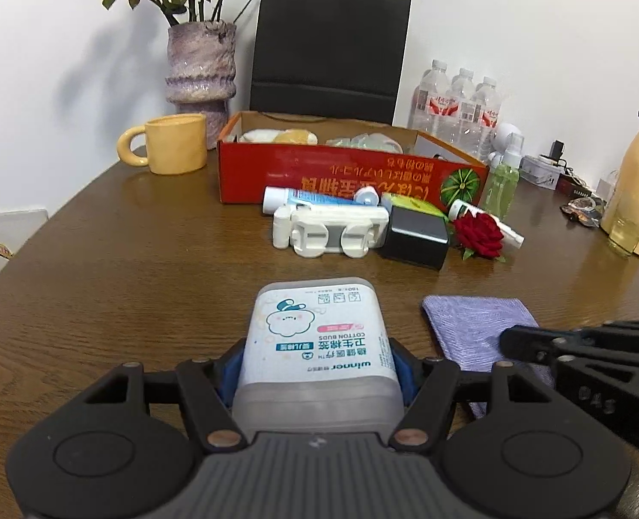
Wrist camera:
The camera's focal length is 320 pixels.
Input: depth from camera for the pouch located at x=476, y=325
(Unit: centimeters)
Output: Approx. 20.0 centimeters
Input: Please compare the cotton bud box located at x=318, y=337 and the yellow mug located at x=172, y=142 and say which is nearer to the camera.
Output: The cotton bud box
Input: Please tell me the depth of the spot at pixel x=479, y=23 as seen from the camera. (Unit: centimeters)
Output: Approx. 50.1 centimeters
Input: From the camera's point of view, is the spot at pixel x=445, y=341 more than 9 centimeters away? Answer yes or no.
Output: Yes
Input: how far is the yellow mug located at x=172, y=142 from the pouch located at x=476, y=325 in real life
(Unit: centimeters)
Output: Approx. 41.4 centimeters
